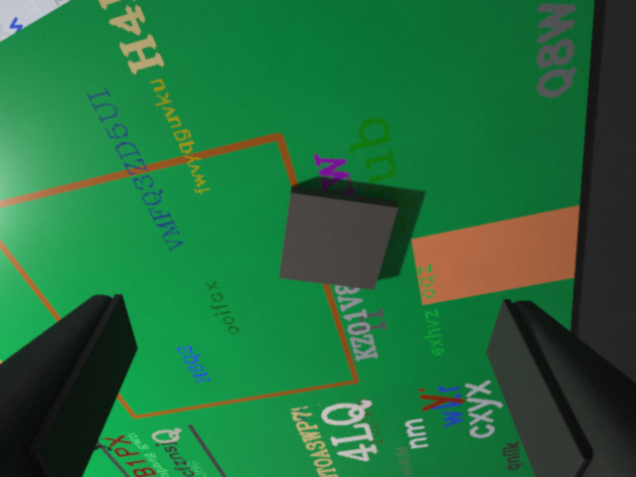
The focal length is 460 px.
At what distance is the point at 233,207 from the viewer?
20.3cm

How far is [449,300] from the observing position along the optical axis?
23.3cm

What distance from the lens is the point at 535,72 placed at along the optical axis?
17.0 centimetres

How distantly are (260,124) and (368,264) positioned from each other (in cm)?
8.0

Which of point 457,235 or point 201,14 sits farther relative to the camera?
point 457,235

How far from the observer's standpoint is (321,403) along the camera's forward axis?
28.0cm

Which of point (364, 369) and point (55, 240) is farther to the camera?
point (364, 369)

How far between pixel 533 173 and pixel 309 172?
0.094 metres

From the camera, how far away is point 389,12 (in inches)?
6.27

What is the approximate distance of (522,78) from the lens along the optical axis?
171 mm

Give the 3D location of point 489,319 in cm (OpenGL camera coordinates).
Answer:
(9.0, -4.2, -24.0)

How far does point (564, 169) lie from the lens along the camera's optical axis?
192 millimetres

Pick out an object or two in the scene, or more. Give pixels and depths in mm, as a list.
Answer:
- tile [336,238]: 204 mm

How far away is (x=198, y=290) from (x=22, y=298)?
9.1 cm

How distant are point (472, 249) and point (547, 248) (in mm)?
35

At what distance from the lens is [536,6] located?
0.158 metres

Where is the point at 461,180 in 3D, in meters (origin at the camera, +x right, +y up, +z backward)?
(0.061, 0.025, -0.195)

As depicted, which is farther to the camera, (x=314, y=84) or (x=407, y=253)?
(x=407, y=253)
